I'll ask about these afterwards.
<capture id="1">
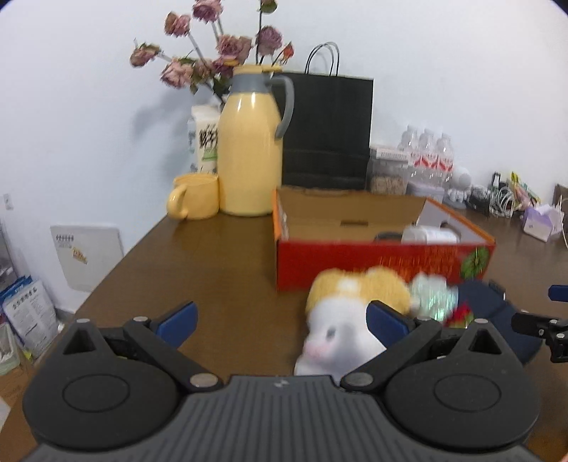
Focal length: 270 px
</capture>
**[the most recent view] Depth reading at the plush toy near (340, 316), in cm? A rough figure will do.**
19 centimetres

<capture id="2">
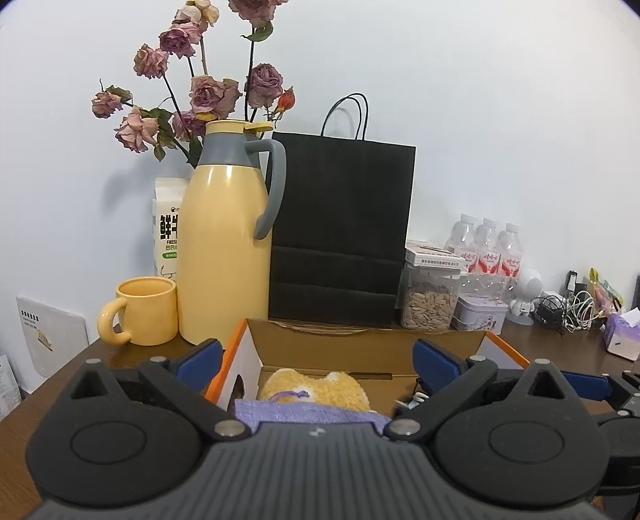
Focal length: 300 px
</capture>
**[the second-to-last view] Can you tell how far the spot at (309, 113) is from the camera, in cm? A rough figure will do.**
60 centimetres

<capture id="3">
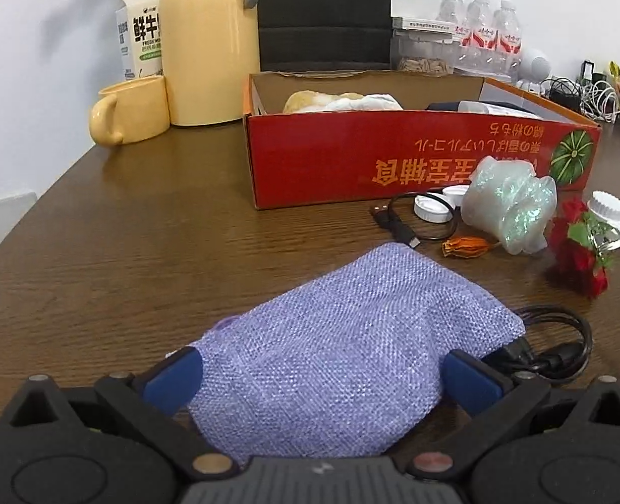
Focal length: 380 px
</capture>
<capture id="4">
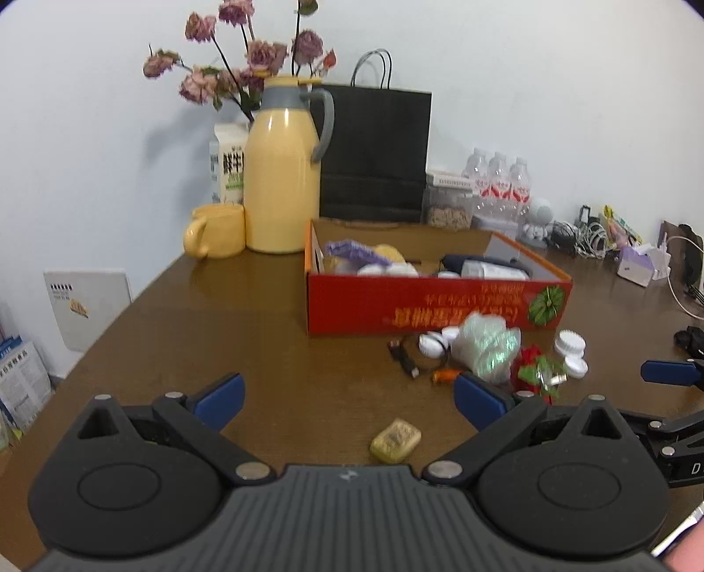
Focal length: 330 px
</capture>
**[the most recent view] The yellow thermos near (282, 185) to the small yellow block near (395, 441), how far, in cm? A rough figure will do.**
44 centimetres

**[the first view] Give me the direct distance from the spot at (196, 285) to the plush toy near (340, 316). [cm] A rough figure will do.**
20 centimetres

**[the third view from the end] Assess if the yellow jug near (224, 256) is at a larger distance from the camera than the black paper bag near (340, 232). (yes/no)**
no

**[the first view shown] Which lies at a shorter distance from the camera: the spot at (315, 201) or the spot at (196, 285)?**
the spot at (196, 285)

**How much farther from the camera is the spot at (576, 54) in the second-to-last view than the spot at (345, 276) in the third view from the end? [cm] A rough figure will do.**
15 centimetres

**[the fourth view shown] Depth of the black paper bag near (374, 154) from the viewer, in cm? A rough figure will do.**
64 centimetres

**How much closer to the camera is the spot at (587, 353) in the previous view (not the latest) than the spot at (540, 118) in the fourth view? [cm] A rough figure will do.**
55 centimetres

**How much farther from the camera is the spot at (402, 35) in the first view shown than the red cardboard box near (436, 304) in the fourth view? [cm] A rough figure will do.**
24 centimetres

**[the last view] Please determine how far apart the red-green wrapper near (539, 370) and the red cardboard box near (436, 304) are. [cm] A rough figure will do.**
13 centimetres

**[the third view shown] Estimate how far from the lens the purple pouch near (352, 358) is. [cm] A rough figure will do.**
13 centimetres

